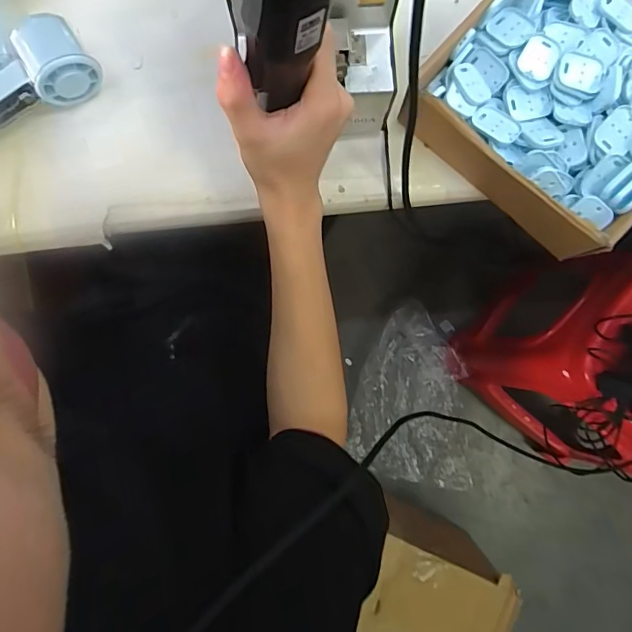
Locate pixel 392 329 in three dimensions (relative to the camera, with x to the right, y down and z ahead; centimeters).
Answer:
(17.1, 2.2, 106.6)

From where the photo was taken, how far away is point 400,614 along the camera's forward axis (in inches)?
32.09

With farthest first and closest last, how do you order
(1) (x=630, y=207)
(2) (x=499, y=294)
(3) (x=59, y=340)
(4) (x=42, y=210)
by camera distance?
(2) (x=499, y=294)
(3) (x=59, y=340)
(4) (x=42, y=210)
(1) (x=630, y=207)

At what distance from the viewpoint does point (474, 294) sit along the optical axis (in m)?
1.06

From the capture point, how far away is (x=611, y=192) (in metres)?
0.36

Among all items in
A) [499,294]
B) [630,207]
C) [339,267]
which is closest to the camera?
[630,207]

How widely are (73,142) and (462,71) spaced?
364 millimetres

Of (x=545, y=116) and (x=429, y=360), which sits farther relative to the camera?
(x=429, y=360)

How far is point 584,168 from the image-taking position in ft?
1.21

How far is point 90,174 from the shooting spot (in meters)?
0.42

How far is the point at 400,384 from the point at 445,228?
40.0cm

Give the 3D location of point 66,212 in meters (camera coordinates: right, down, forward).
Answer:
(-0.224, -0.094, 0.410)

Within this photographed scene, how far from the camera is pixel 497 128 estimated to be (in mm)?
376

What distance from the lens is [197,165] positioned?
16.98 inches

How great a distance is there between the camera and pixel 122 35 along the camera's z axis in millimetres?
437

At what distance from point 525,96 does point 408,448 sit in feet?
2.84

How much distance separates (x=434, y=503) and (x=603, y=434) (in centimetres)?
50.4

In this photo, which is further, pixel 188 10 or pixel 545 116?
pixel 188 10

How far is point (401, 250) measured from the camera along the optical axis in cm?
118.3

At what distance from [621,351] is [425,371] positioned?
1.569ft

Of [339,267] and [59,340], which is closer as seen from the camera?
[59,340]

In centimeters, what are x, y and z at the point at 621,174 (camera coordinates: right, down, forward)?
(23.7, -11.2, 35.4)

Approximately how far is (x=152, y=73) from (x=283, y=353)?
0.31 meters
